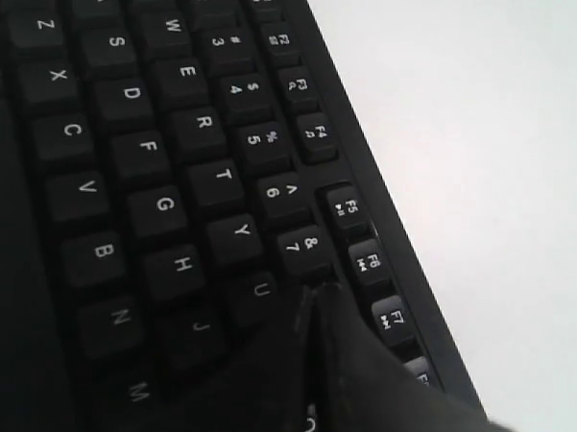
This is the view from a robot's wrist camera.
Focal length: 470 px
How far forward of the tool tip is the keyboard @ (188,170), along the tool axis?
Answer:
Approximately 3.9 cm
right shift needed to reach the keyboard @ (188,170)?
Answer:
No
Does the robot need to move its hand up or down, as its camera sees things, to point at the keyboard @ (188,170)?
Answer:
Up
